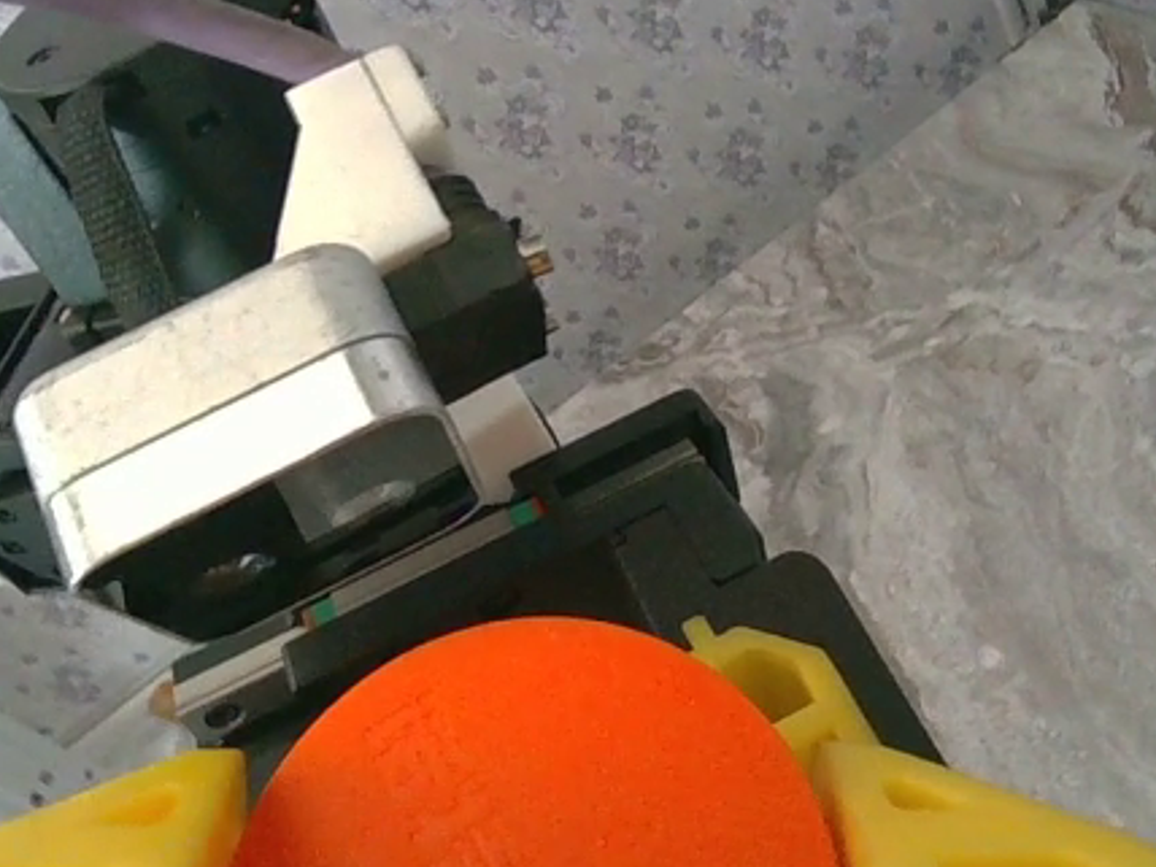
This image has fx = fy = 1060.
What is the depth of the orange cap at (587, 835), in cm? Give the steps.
Actual span ≈ 4.4 cm
Opposite edges: (244, 835), (830, 835)
Span in pixels = 830 - 244 = 586 px
Depth = focal length × actual span / span in pixels = 1060 × 4.4 / 586 = 8.0 cm
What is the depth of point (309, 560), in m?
0.12
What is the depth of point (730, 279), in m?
0.76
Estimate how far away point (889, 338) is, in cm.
63.3
